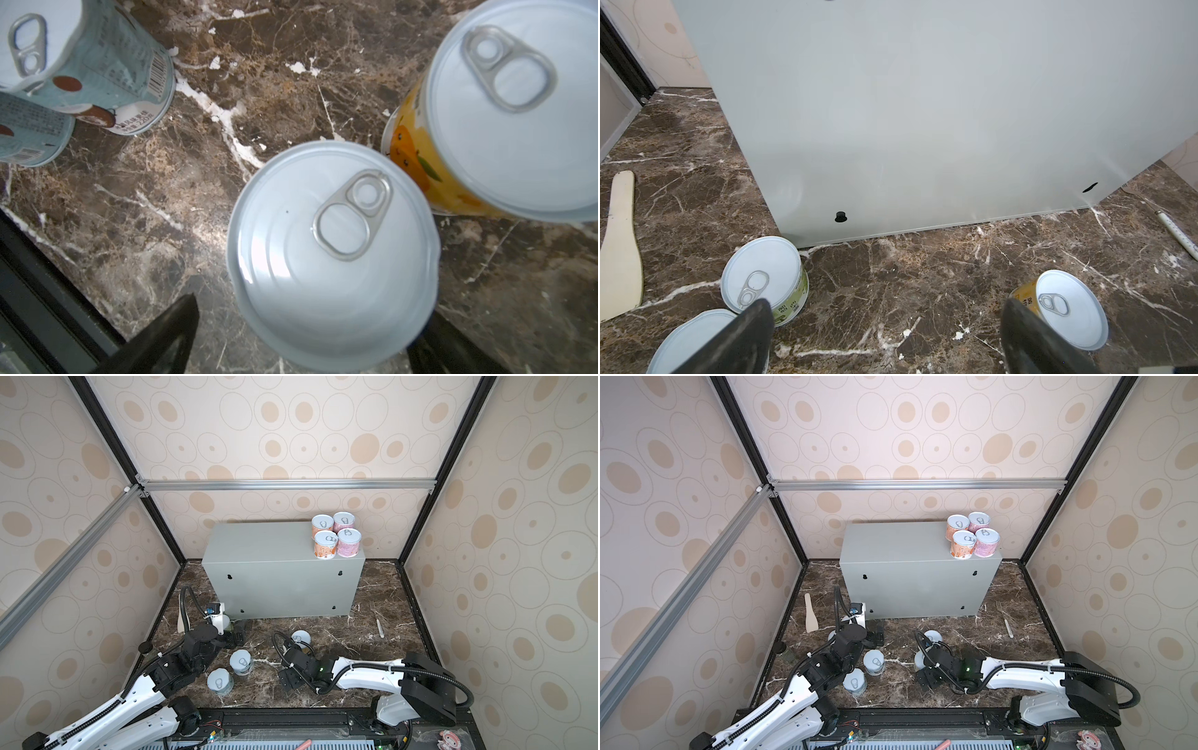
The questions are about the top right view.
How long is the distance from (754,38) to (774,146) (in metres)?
0.074

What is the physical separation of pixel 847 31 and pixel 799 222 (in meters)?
0.202

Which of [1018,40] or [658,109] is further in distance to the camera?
[658,109]

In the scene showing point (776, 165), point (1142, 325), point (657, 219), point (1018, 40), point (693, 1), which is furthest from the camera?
point (1142, 325)

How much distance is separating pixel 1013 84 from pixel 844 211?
0.201m

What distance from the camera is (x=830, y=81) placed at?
0.146 m

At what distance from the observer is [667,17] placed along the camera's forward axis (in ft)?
1.301

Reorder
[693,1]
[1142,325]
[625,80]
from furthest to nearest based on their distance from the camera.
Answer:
[625,80], [1142,325], [693,1]

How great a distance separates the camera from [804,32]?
12.2cm

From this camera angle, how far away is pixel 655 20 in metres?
0.394

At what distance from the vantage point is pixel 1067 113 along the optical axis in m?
0.227

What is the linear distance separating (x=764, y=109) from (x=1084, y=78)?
251mm

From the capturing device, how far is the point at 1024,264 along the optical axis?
356 millimetres

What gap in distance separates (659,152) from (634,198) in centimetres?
8.7

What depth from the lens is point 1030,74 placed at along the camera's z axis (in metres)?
0.182

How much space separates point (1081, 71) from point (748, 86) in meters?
0.247

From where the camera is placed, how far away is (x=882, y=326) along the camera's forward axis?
276 mm

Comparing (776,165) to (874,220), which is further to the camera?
(874,220)

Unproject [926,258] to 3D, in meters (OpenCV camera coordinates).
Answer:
(0.037, 0.096, 0.334)

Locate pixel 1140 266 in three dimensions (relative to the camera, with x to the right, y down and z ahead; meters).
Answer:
(0.377, 0.116, 0.388)

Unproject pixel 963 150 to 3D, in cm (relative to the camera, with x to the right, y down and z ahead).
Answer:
(6.3, -3.4, 23.2)

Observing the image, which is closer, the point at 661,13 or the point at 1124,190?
the point at 661,13

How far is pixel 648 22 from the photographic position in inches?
15.50
